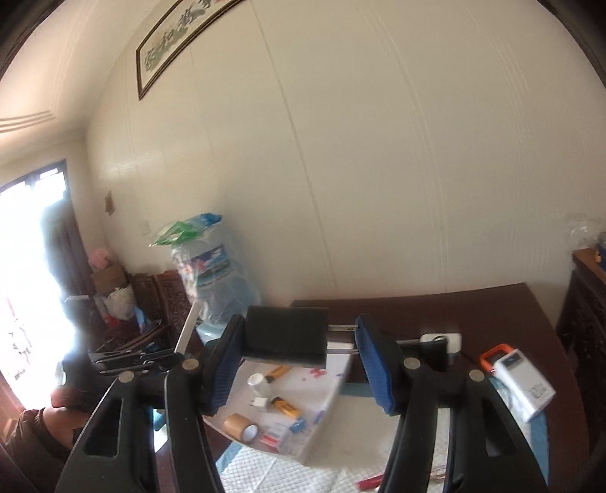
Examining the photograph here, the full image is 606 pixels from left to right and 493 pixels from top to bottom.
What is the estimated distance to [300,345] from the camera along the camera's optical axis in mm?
100

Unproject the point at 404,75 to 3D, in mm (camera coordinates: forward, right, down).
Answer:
(456, 285, -501)

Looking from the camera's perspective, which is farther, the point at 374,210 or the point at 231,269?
the point at 231,269

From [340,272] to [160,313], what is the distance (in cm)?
136.9

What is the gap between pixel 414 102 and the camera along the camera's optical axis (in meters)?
0.482

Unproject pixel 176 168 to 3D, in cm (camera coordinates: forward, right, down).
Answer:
(98.3, -62.0, -43.5)

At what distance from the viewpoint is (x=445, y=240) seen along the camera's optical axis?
0.589 m

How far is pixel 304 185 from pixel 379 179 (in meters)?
0.241

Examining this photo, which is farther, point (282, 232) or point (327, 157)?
point (282, 232)

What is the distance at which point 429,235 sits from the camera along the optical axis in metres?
0.610

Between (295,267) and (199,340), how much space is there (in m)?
0.801

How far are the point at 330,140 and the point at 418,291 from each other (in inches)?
21.55

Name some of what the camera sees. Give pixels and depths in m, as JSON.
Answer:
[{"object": "tray", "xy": [326, 383], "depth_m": 0.450}, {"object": "tape roll", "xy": [241, 427], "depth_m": 0.327}, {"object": "black plug adapter", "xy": [286, 336], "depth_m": 0.103}]

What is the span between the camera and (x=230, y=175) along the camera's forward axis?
84.8 cm

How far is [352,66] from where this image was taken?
1.660 ft

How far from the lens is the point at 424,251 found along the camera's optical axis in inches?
24.97

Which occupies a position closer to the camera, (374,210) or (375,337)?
(375,337)

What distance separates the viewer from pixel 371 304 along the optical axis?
2.270 feet
